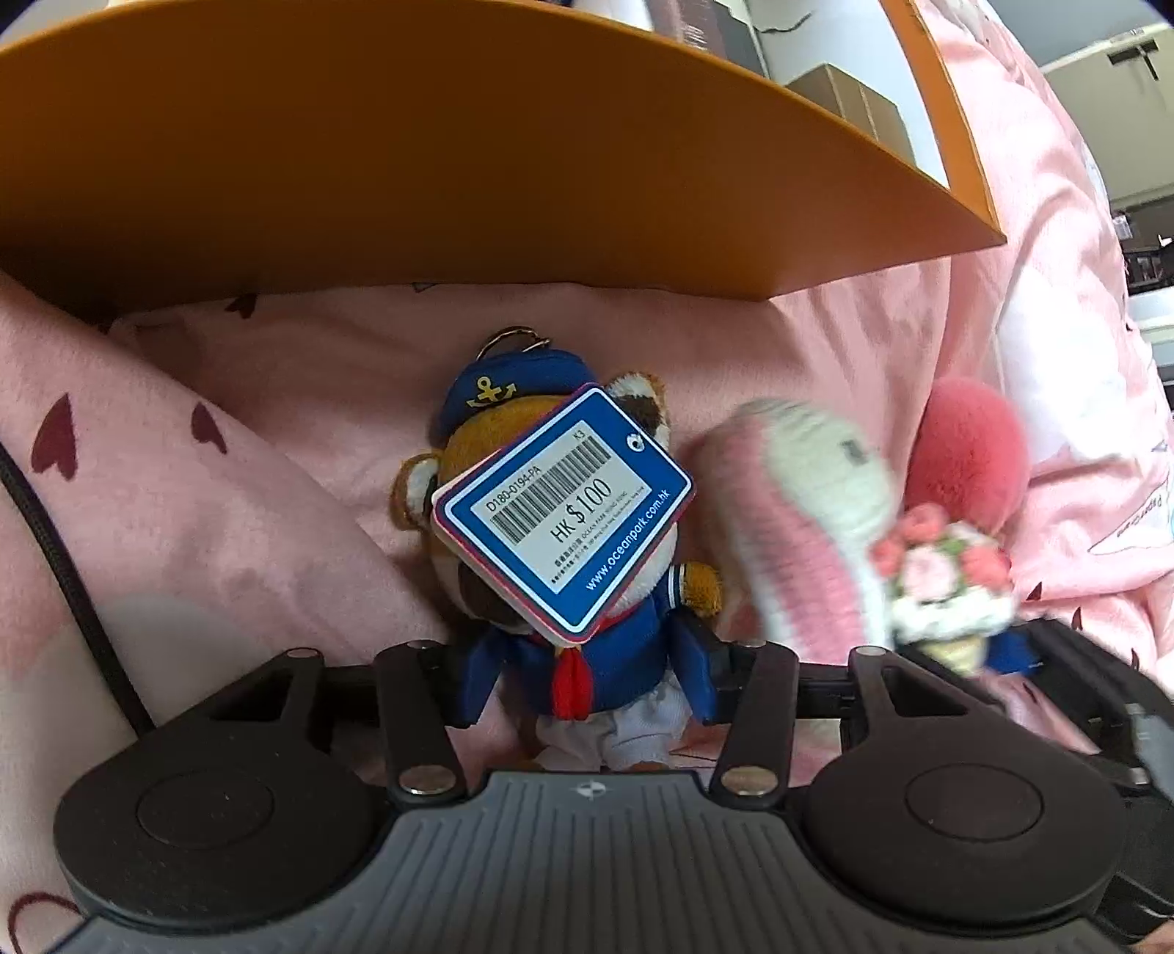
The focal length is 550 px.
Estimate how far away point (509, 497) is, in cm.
11.0
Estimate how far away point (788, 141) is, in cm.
8.6
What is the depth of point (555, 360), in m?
0.139
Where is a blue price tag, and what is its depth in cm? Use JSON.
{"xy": [566, 511], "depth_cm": 11.5}
